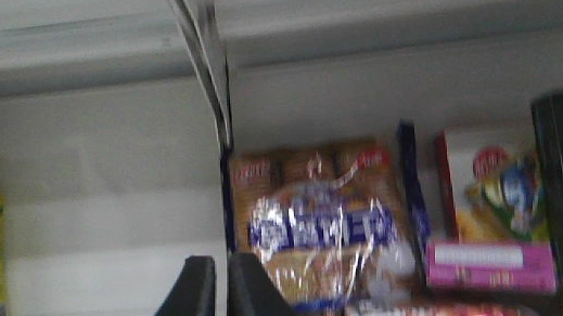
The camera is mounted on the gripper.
How close are the fingertips to the cracker pack at pixel x=321, y=232, distance-wise?
1) 40 cm 2) 23 cm
=> 1
